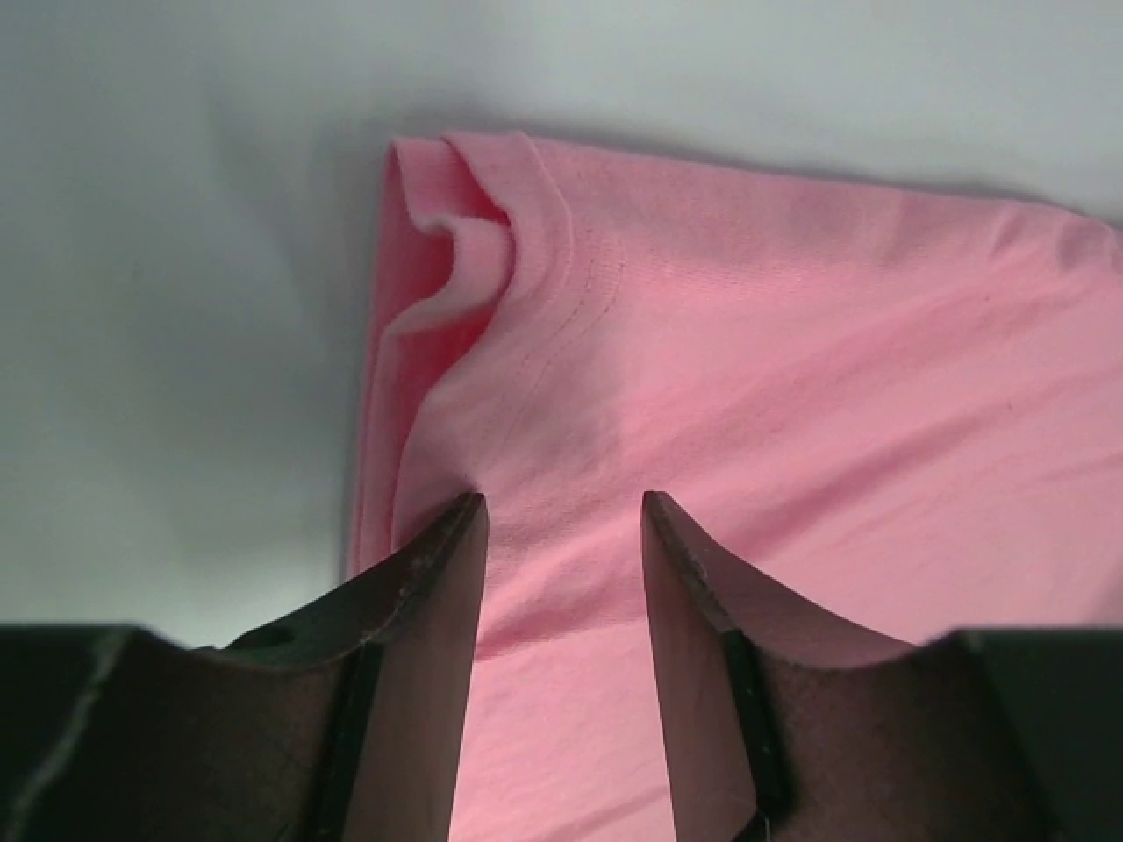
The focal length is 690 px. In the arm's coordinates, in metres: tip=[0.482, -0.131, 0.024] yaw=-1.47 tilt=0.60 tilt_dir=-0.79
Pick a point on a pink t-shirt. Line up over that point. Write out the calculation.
Pink t-shirt: at (867, 378)
Spot straight below the gripper: (544, 482)
Error right in the picture ~ 0.100 m
Error up in the picture ~ 0.004 m
Picture right, in the arm's axes = (cos(yaw), sin(yaw)) = (cos(-1.47), sin(-1.47)) = (0.101, -0.995)
Picture up, in the arm's axes = (-sin(yaw), cos(yaw)) = (0.995, 0.101)
Move = error right * picture right + error up * picture up = 0.100 * (0.101, -0.995) + 0.004 * (0.995, 0.101) = (0.014, -0.099) m
Target = tip + move = (0.482, -0.131) + (0.014, -0.099) = (0.496, -0.230) m
Distance to move = sqrt(0.014**2 + (-0.099)**2) = 0.100 m
Lined up already (within 0.02 m)? 0.100 >= 0.02, so no
